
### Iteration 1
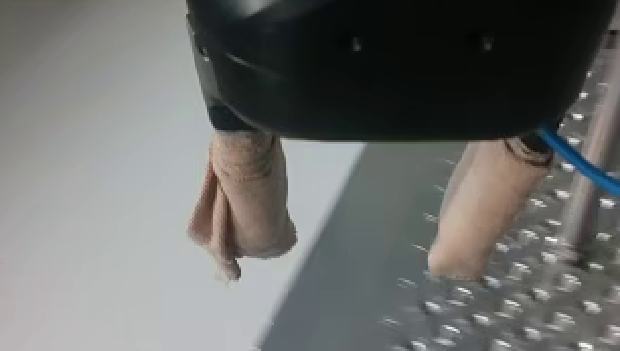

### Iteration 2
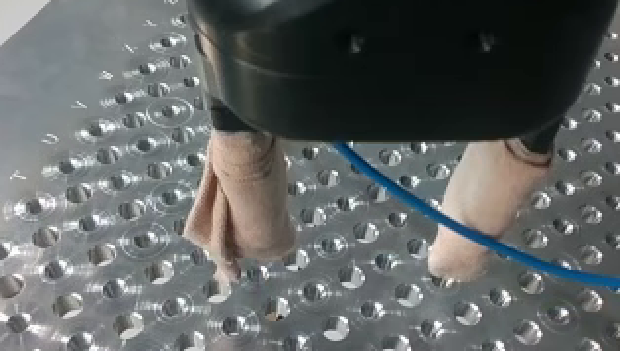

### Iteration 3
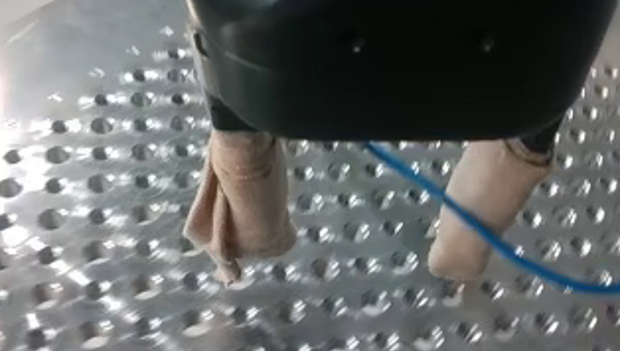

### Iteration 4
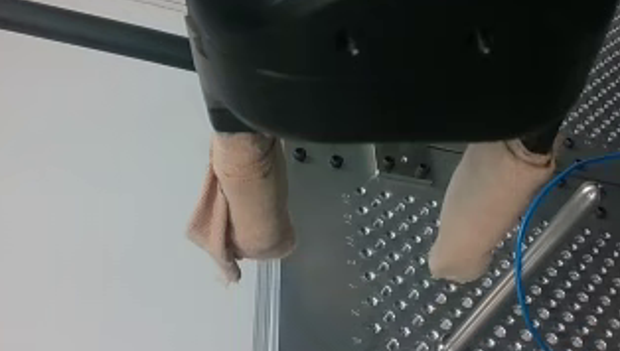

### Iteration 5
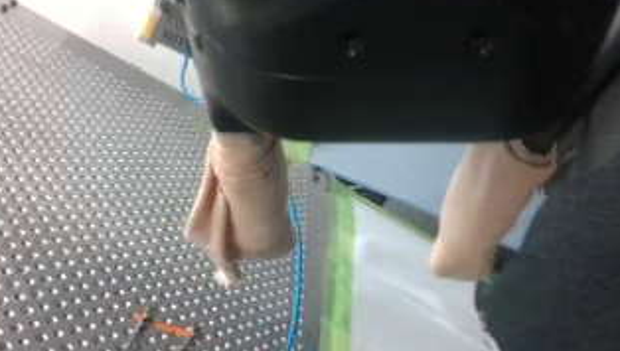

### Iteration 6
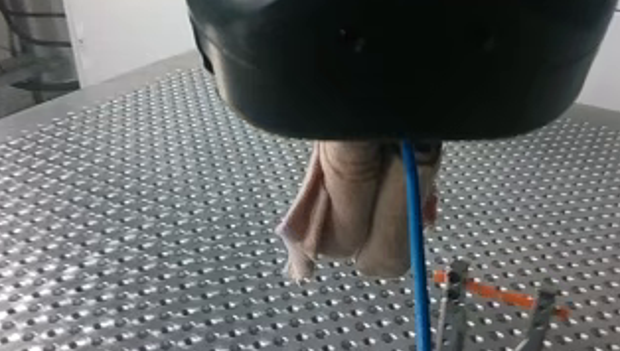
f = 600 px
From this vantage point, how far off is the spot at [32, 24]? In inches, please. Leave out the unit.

85.2

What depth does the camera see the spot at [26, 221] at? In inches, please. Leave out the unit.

20.0

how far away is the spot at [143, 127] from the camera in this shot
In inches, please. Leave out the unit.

26.7

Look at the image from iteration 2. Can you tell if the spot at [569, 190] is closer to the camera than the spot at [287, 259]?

no

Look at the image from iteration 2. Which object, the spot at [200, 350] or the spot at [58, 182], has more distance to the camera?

spot at [58, 182]

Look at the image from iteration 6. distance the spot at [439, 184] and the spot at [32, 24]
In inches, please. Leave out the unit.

78.5

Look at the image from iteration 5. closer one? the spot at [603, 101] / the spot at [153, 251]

spot at [153, 251]

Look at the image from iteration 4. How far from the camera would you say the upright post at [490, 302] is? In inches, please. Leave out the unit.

12.9

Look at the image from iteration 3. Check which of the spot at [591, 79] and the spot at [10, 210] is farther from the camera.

spot at [591, 79]

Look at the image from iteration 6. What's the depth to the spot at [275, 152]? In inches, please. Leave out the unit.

25.0

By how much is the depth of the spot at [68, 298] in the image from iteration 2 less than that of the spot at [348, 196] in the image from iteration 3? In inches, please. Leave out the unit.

1.4

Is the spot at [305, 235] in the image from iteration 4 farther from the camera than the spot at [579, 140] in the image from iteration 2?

yes

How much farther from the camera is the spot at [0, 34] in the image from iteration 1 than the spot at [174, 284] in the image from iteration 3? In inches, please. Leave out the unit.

55.3

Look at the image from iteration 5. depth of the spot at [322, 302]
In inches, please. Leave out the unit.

28.4

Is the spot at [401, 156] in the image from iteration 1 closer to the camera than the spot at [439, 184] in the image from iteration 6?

yes

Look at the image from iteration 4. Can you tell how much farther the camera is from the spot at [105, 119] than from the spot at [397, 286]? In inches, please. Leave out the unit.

3.0

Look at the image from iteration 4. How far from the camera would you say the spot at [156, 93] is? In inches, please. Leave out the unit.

20.2

